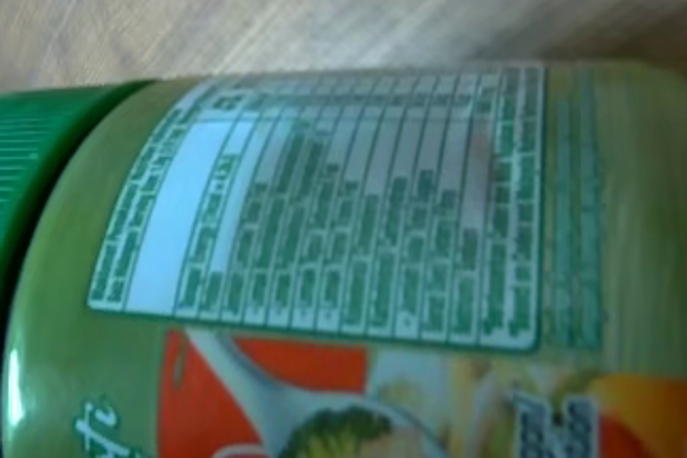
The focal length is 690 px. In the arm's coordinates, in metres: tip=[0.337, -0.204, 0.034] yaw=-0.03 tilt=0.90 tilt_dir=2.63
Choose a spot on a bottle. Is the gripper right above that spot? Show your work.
Bottle: pixel (325, 314)
Going straight down, the gripper lands at: (303, 422)
Gap right in the picture ≈ 0.026 m
Gap up in the picture ≈ 0.025 m
Picture right, in the arm's axes = (cos(yaw), sin(yaw)) = (cos(-0.03), sin(-0.03)) = (1.000, -0.030)
Picture up, in the arm's axes = (-sin(yaw), cos(yaw)) = (0.030, 1.000)
Move = gap right × picture right + gap up × picture up = 0.026 × (1.000, -0.030) + 0.025 × (0.030, 1.000) = (0.027, 0.024) m
Goal = tip + move = (0.337, -0.204) + (0.027, 0.024) = (0.364, -0.180) m
Distance to move = √(0.027² + 0.024²) = 0.036 m
Lined up (within 0.02 m)? 0.036 ≥ 0.02, so no
